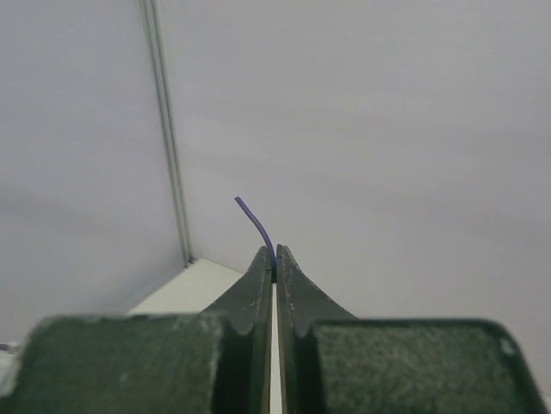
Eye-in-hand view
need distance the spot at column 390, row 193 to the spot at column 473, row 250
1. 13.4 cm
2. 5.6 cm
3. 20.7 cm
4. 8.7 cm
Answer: 3
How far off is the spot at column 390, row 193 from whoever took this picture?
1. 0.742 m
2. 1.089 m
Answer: 1
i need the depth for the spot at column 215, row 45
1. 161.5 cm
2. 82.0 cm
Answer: 2
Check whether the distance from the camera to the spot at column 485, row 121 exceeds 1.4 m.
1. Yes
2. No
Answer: 2
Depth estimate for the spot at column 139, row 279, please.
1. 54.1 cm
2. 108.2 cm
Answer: 2
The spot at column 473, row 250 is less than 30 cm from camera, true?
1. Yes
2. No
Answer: 2
